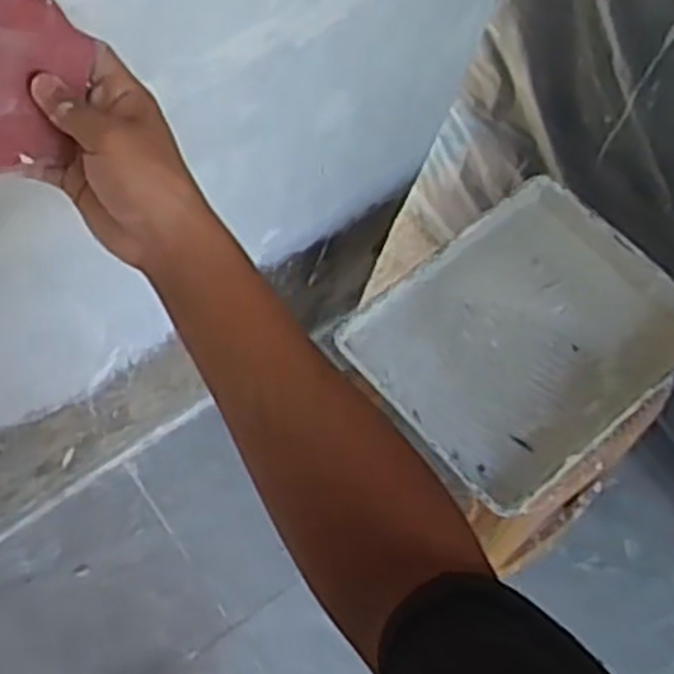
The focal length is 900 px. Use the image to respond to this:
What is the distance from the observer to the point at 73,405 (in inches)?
43.32

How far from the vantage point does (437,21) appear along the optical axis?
34.05 inches

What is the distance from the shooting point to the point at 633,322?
43.77 inches

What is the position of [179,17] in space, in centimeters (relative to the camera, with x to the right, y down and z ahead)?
(-11.0, -22.4, 59.5)

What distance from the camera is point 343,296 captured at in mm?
1459

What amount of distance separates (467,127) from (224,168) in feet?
1.892

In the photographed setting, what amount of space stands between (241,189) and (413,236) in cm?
77.3

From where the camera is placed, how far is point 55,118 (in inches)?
17.34

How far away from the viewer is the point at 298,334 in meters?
0.467

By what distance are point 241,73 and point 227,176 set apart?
0.503 ft

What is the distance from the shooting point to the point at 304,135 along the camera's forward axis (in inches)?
36.34

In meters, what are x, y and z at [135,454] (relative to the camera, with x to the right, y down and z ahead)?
(-0.319, 0.180, 1.403)

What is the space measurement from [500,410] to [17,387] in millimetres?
547

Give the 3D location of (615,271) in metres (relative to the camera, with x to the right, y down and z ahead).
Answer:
(0.317, -0.084, 1.118)

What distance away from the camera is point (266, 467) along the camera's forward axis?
47.2 centimetres

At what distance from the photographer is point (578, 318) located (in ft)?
3.697
